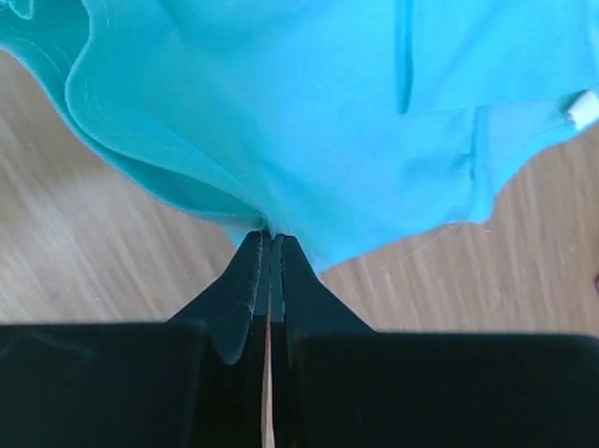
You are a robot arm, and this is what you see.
camera to the spot at pixel (x=59, y=345) distance pls Answer: Its depth is about 3.4 cm.
How much distance lies between the spot at pixel (x=98, y=218) and the spot at pixel (x=545, y=388), point to point? Answer: It comes to 22.8 cm.
camera to the spot at pixel (x=513, y=168) longer than camera to the spot at pixel (x=98, y=218)? (Y/N) Answer: Y.
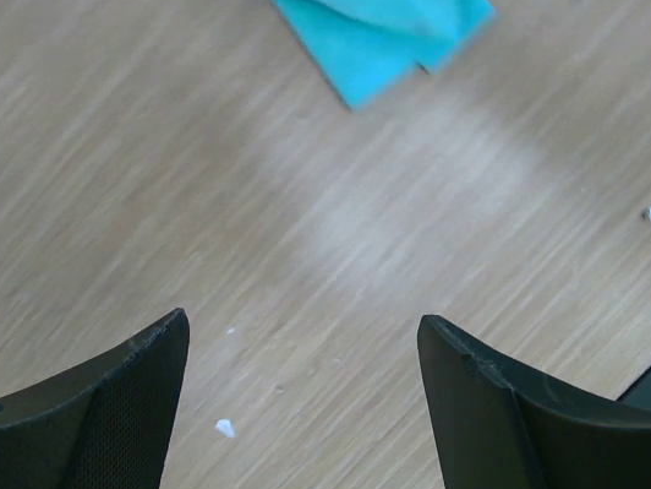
camera to the spot at pixel (x=624, y=418) distance pls Answer: Its depth is about 6.7 cm.
How much distance lies between the spot at pixel (x=528, y=101) and the spot at pixel (x=36, y=294), point to point? Answer: It comes to 34.3 cm.
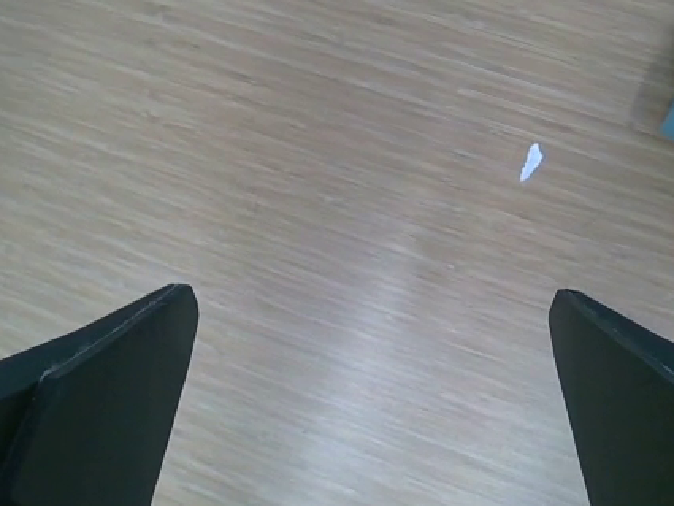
camera to the spot at pixel (x=121, y=146) distance pls Answer: Its depth is about 49.7 cm.
How much distance lies between the spot at pixel (x=658, y=108) and the spot at pixel (x=2, y=395), point to point? Answer: It comes to 45.1 cm.
